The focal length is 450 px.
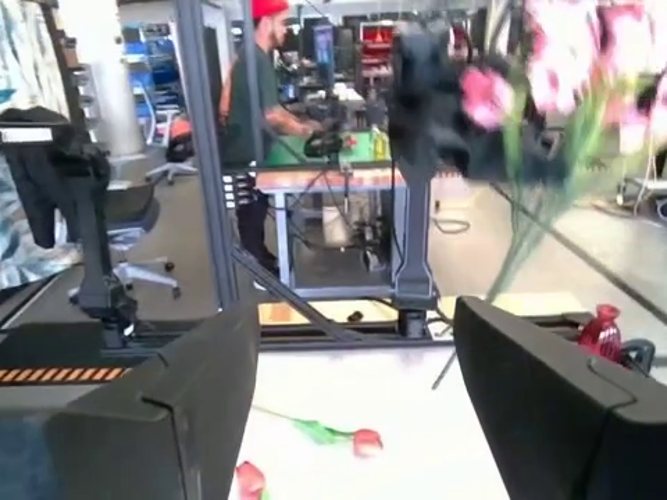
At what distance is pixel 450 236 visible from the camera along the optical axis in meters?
3.49

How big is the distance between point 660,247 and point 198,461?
3.88 m

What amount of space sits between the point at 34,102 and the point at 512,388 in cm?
359.0

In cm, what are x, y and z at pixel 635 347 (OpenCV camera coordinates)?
(55.2, 18.0, 85.4)

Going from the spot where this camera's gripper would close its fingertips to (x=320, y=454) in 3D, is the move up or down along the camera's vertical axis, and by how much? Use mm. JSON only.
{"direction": "down", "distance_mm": 296}

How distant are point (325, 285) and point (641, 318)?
165.8cm

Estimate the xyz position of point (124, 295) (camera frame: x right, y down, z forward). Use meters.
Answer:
(-0.429, 0.093, 0.901)

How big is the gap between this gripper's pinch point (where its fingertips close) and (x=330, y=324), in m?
0.82

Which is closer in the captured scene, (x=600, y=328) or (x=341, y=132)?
(x=600, y=328)

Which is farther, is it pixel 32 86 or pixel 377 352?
pixel 32 86

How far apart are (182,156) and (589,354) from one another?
6.972ft

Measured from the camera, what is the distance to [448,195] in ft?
14.12

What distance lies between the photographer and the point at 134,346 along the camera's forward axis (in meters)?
0.93

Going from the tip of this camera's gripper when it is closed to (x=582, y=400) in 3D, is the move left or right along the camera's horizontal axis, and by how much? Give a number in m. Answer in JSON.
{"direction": "right", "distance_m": 0.030}

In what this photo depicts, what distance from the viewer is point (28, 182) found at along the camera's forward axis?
2.25 metres

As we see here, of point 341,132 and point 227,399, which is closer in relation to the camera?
point 227,399

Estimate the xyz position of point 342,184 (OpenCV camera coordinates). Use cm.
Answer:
(3.8, -31.1, 213.7)

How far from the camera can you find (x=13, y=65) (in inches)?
106.15

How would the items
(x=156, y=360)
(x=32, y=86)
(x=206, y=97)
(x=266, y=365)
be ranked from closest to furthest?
(x=156, y=360)
(x=206, y=97)
(x=266, y=365)
(x=32, y=86)

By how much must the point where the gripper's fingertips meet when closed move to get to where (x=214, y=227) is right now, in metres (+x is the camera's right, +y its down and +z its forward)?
(-0.219, -0.059, 0.690)

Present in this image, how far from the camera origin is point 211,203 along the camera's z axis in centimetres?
78.4

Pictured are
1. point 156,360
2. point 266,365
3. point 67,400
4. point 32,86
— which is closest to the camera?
point 156,360

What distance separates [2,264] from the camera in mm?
2662

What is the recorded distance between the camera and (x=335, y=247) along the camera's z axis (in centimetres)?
295.5

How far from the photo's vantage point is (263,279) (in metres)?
0.86

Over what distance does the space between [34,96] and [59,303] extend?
4.546 feet

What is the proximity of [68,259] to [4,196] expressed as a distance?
0.70 m
